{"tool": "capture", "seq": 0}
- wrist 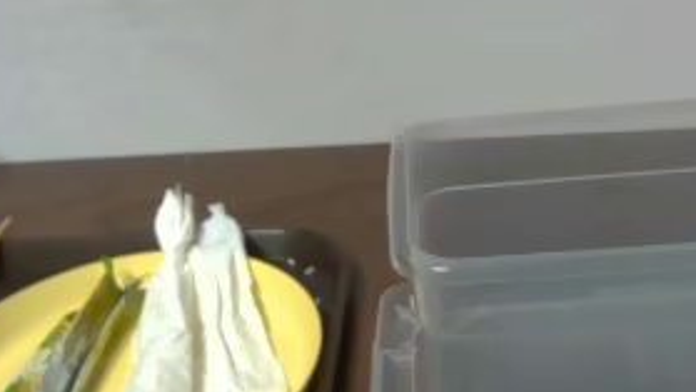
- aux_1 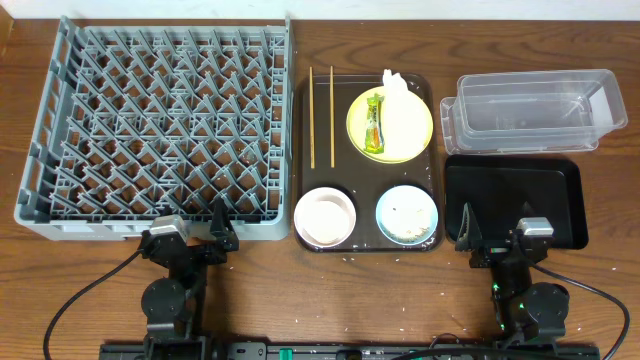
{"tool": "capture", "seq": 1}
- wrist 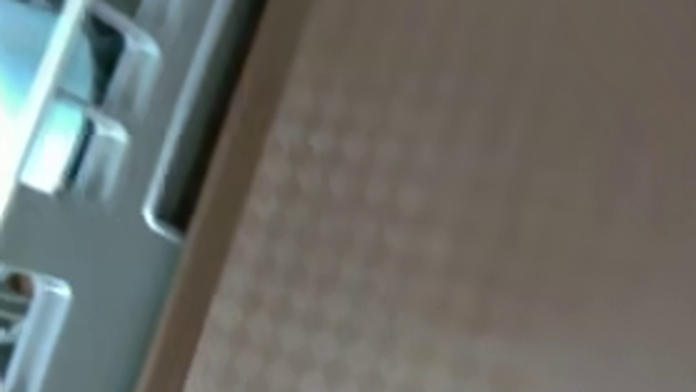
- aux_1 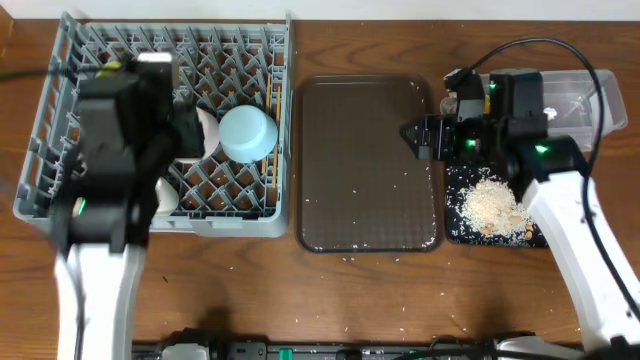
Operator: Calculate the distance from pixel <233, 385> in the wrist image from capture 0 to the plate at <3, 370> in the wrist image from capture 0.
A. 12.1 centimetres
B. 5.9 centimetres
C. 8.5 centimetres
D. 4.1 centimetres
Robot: A
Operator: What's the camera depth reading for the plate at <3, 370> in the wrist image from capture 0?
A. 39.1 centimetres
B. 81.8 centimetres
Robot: A
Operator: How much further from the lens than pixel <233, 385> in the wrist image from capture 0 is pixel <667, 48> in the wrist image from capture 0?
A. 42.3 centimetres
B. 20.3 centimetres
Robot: B
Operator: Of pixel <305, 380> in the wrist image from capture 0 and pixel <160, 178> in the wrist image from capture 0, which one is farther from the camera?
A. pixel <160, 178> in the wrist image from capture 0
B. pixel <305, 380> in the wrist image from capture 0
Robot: A
